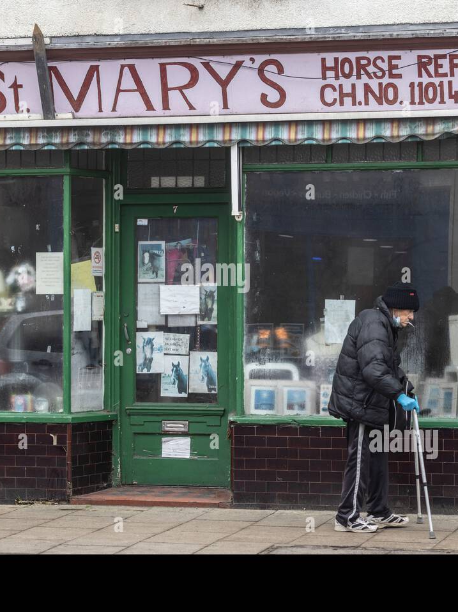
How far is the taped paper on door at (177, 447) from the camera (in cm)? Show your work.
Edge pixels: (161, 447), (191, 447)
Real size ≈ 28.4 cm
Apparent size = 191 - 161 = 30 px
Focal length ≈ 1150 px
Distance = focal length * real size / apparent size = 1150 * 28.4 / 30 = 1088.7 cm
